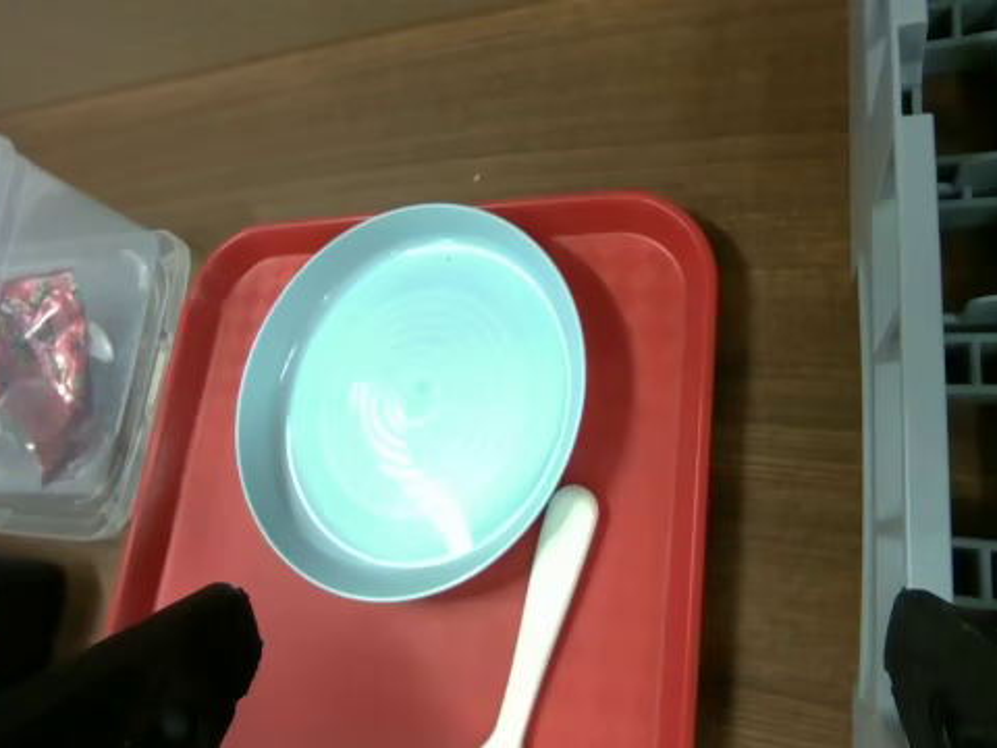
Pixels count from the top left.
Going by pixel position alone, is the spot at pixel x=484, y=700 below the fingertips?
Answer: Yes
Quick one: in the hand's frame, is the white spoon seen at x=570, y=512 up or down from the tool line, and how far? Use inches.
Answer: Down 3.8 in
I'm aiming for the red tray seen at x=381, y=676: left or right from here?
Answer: Left
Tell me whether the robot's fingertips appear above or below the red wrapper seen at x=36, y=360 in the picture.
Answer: Below
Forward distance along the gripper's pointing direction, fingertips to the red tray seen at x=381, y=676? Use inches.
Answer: ~5.6 in
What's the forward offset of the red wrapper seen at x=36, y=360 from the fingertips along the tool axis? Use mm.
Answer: ~287 mm
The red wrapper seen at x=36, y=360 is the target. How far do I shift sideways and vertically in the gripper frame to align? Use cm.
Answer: Left 31.5 cm and down 8.6 cm
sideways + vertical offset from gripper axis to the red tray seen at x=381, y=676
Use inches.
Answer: Left 3.2 in and down 6.8 in
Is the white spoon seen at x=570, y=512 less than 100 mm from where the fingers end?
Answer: No
